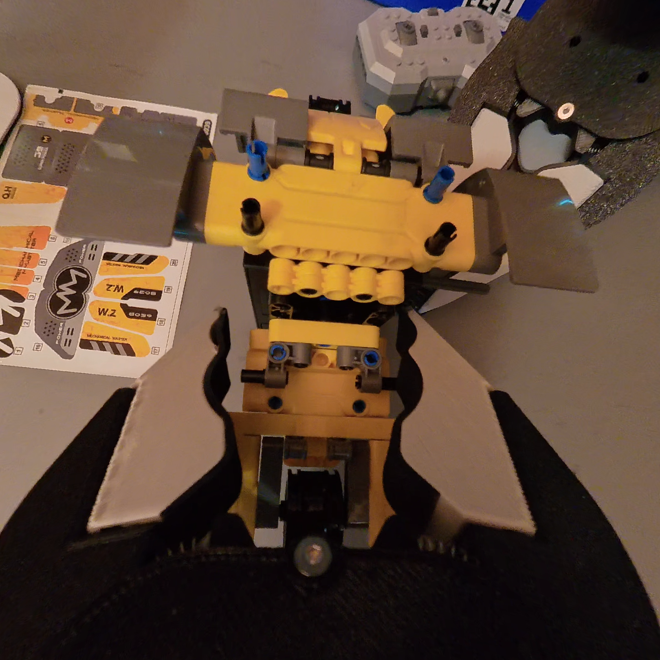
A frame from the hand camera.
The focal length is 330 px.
the point at (x=579, y=112) or the point at (x=406, y=513) farther away: The point at (x=579, y=112)
the model at pixel (x=333, y=219) depth estimate: 89 mm
distance camera to the point at (x=25, y=247): 196 mm
